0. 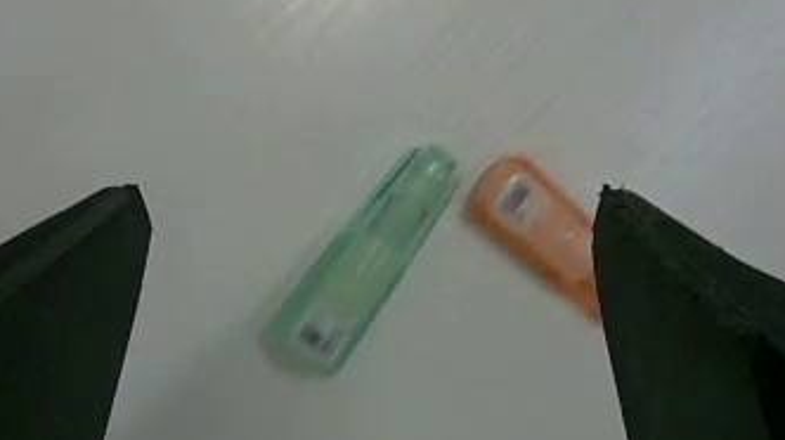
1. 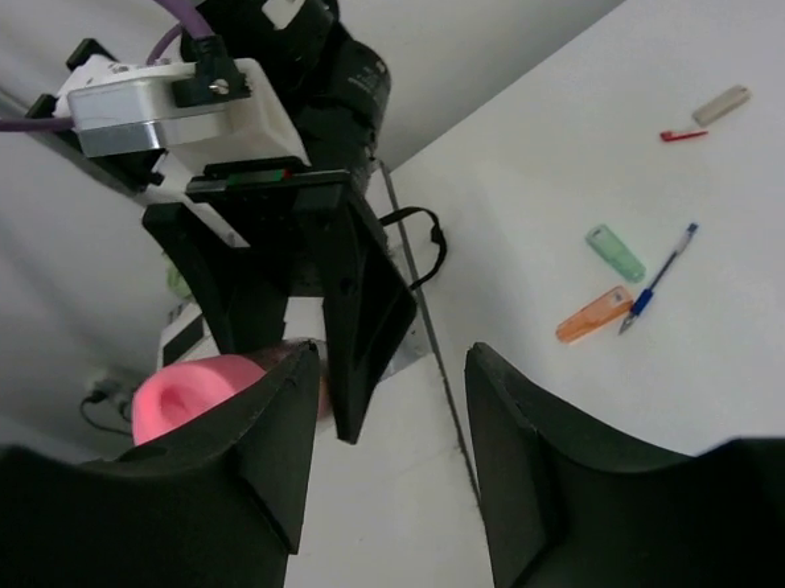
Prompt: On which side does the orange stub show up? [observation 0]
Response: Right

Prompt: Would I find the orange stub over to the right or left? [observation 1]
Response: Right

